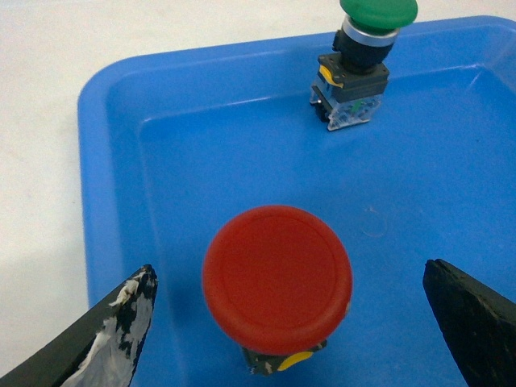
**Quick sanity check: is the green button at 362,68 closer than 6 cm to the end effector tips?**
no

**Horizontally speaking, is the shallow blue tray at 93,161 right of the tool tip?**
no

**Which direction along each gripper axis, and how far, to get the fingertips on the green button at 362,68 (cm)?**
4.6 cm to the right; 4.4 cm up; 11.5 cm forward

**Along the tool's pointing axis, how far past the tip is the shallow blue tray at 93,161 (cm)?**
6.2 cm

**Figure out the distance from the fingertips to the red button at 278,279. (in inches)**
0.9 in

